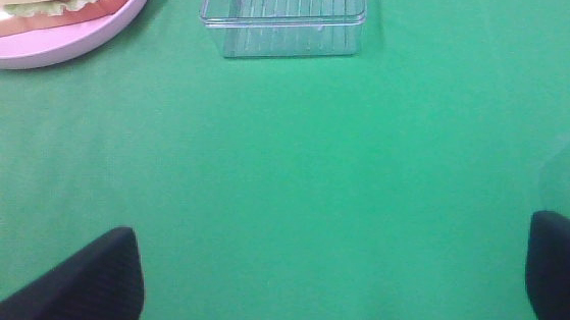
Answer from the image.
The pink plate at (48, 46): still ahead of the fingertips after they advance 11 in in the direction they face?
Yep

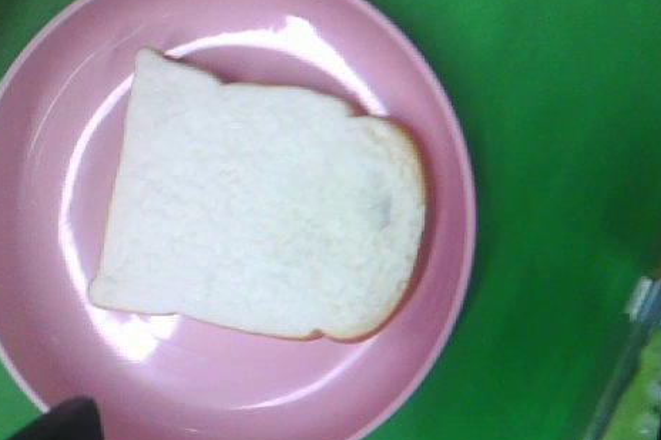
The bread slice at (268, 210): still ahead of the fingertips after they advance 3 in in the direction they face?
Yep

